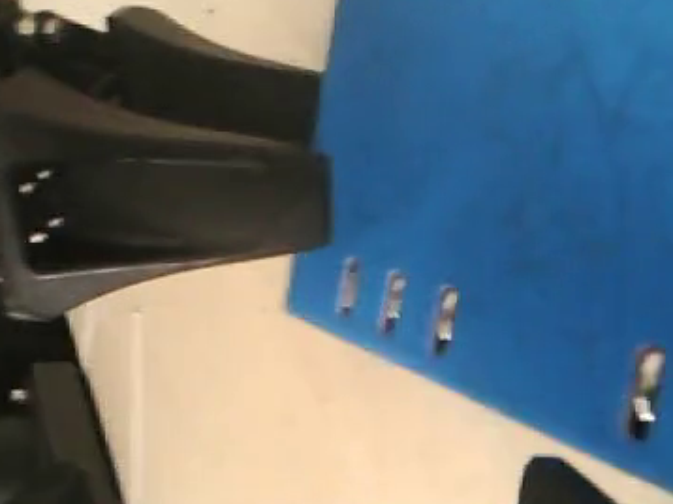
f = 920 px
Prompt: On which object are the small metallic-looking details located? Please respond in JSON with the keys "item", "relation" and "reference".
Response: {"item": "small metallic-looking details", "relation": "on", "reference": "blue panel"}

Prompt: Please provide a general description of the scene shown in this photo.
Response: The photo shows a flat blue panel against a pale cream-coloured background, with a row of small elongated details near one of its edges. A black gripper extends into view from the left, and another dark part is visible at the bottom edge. The image is somewhat blurry.

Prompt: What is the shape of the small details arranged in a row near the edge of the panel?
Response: Narrow and elongated

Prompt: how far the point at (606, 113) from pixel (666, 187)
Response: 1.8 centimetres

